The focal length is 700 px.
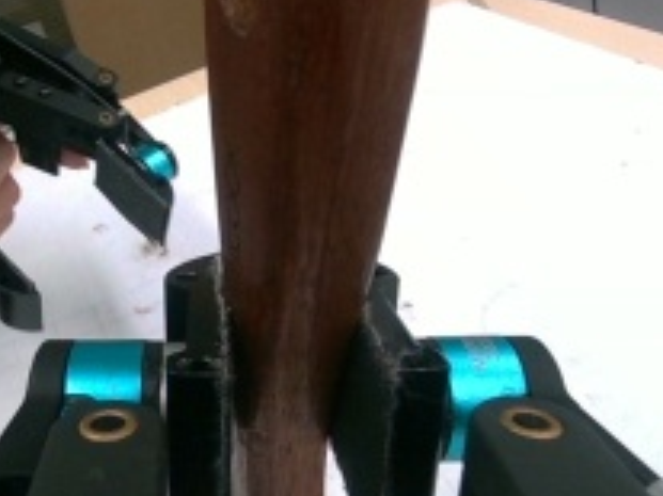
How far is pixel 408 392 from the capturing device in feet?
0.262

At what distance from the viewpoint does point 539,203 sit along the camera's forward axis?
0.393 m

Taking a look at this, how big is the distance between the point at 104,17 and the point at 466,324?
5.456ft

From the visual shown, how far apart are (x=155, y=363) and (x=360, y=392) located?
2.6cm

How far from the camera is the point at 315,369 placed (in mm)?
88

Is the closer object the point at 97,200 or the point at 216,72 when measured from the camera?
the point at 216,72

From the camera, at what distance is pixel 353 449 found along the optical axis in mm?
90

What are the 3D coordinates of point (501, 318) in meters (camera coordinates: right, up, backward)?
(0.074, -0.032, -0.328)

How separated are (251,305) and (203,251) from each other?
321 mm

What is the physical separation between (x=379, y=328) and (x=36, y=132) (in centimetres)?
21.6

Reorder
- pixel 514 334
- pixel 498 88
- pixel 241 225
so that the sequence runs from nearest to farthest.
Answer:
pixel 241 225 → pixel 514 334 → pixel 498 88

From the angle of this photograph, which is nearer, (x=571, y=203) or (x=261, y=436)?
(x=261, y=436)

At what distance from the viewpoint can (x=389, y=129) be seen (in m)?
0.073

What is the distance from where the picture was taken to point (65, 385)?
0.077 metres

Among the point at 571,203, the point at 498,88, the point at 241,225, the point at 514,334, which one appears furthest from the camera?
the point at 498,88

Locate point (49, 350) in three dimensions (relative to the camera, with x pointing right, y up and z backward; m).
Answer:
(-0.035, -0.013, -0.082)

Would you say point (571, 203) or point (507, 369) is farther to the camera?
point (571, 203)

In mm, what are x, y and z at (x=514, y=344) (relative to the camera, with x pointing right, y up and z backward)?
(22, -12, -91)

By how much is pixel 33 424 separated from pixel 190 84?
0.583 m

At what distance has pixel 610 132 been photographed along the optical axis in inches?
17.21

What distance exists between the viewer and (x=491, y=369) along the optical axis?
86mm

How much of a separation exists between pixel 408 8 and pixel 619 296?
0.961 feet

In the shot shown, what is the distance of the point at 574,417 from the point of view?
0.075 meters
